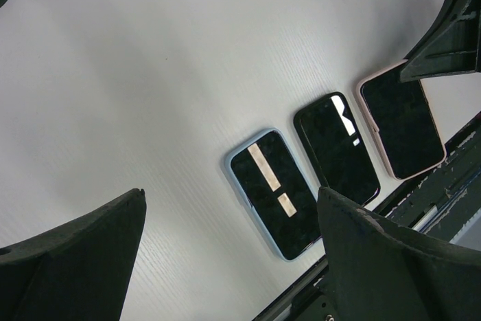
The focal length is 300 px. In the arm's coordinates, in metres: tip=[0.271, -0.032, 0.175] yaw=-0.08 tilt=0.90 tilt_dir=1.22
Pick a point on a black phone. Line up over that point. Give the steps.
Black phone: pixel (392, 99)
Where the gripper would land: (181, 170)
Offset right in the picture ≈ 0.278 m
Offset up in the picture ≈ 0.086 m
Picture right, in the arm's axes = (cos(yaw), sin(yaw)) = (cos(-0.08), sin(-0.08)) = (0.997, -0.080)
Picture up, in the arm's axes = (-sin(yaw), cos(yaw)) = (0.080, 0.997)
Move = offset right * picture right + offset up * picture up = 0.278 * (0.997, -0.080) + 0.086 * (0.080, 0.997) = (0.284, 0.064) m
Goal = tip + move = (0.271, -0.032) + (0.284, 0.064) = (0.555, 0.032) m
Distance to move = sqrt(0.284^2 + 0.064^2) = 0.291 m
Lined up already (within 0.02 m)? 0.291 >= 0.02, so no
